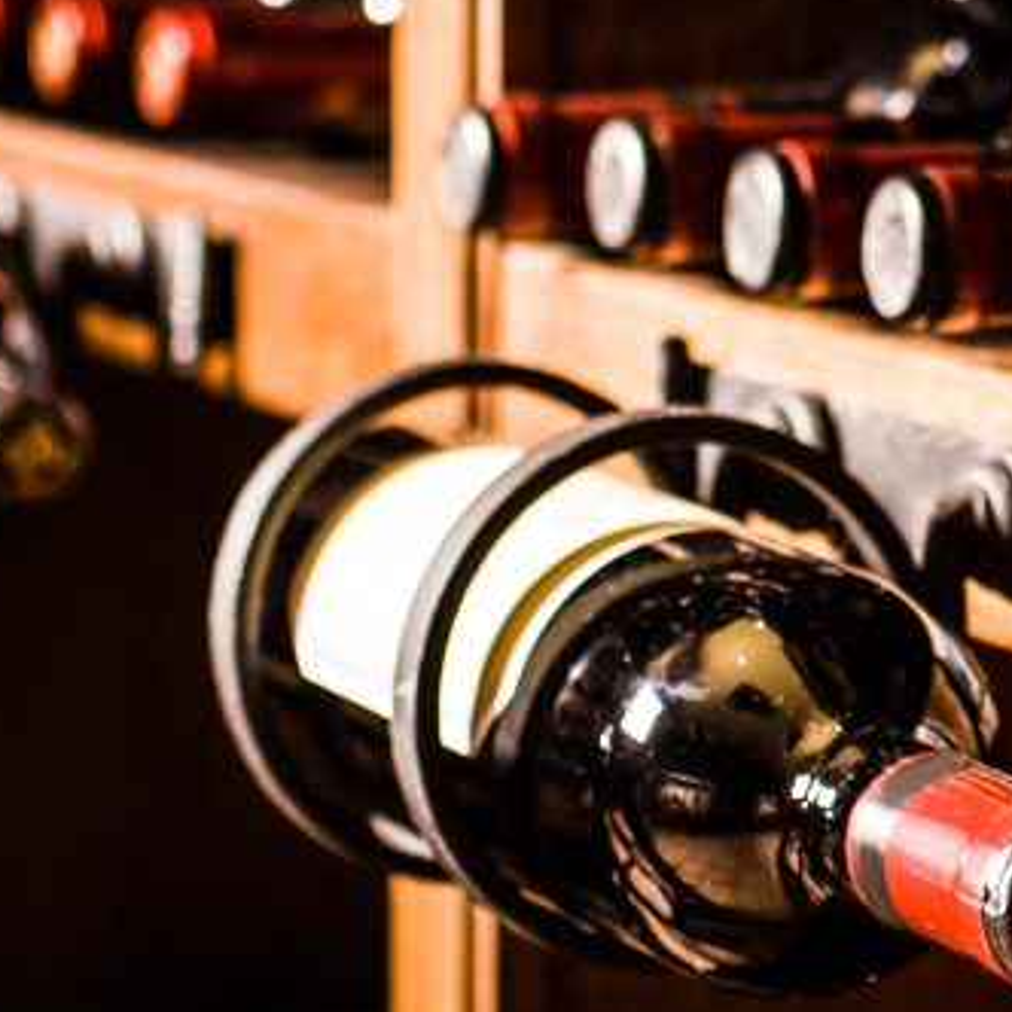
**Out of point (632, 44) and the black metal bottle holder at pixel (437, 608), which one is the farther away?**
point (632, 44)

**Which is further off, the reclining wine bottle at pixel (644, 720) or point (672, 202)?**
point (672, 202)

**In this picture, how far from the camera is point (690, 358)?**
approximately 1.32 m

**Give me the depth of point (288, 742).**
approximately 1.25 m

**Could you work out the distance between the black metal bottle holder at pixel (437, 608) and the reclining wine bottle at pixel (644, 720)?**
approximately 0.05 m

